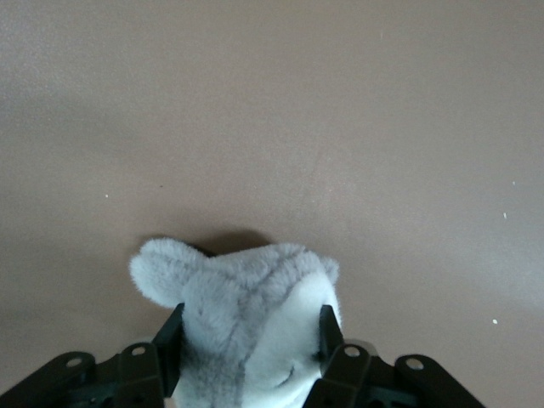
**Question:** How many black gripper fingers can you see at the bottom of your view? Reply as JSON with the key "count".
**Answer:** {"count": 2}

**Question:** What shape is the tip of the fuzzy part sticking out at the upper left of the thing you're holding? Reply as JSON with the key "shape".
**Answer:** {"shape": "rounded"}

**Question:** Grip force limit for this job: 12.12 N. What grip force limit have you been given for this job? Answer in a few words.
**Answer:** 12.12 N

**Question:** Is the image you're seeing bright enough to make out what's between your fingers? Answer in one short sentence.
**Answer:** Yes, the lighting is adequate and the object is clearly visible.

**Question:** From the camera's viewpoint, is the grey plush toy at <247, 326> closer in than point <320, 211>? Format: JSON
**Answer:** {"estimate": true}

